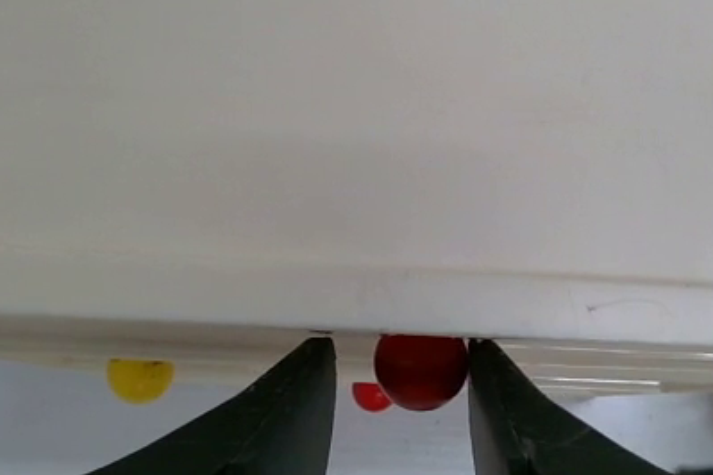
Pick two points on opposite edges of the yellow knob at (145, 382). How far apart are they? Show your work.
Actual span ≈ 1.8 cm
Endpoints: (108, 382), (172, 382)
Span in the image = 172 - 108 = 64 px
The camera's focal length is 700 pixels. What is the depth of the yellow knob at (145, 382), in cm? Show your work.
Distance from the camera = focal length × actual span / span in the image = 700 × 1.8 / 64 = 19.7 cm
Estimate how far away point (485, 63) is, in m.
0.111
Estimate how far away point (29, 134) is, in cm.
10.0
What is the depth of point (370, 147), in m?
0.106
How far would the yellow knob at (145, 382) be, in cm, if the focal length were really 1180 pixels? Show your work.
Distance from the camera = focal length × actual span / span in the image = 1180 × 1.8 / 64 = 33.2 cm
